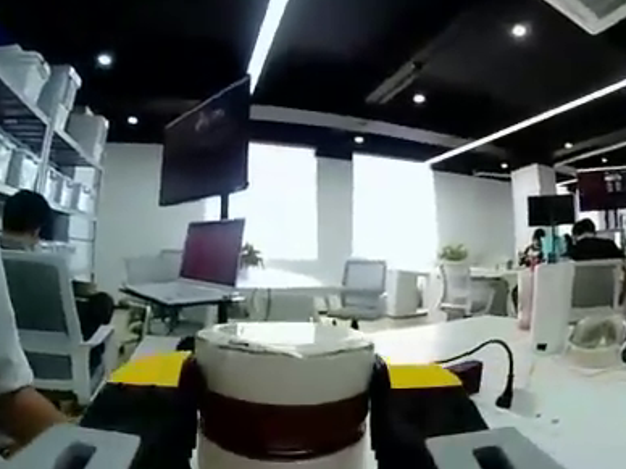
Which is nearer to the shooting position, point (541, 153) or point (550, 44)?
point (550, 44)

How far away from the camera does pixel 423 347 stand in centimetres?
82.5

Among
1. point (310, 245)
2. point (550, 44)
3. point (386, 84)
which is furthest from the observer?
point (310, 245)

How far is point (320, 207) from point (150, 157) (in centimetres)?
258.4

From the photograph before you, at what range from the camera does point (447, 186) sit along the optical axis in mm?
5610

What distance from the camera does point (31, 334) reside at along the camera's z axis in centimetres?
78.5

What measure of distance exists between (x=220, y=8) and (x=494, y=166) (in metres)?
5.466

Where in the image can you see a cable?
(507,392)

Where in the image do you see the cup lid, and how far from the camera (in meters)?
(283,448), 0.084 meters

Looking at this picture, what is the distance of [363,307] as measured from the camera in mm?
3276

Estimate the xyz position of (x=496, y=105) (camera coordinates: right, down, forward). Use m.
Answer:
(2.505, -1.652, 3.862)

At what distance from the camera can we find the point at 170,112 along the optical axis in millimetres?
3917

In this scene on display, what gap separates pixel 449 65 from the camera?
10.294 feet

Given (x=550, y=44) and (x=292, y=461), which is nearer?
(x=292, y=461)

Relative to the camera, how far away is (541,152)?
16.606 feet

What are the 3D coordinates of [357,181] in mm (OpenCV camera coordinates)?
(709, -835, 5323)

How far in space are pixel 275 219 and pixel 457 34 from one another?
131.30 inches

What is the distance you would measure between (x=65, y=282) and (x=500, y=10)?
3.413 m

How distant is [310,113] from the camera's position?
418.1 cm
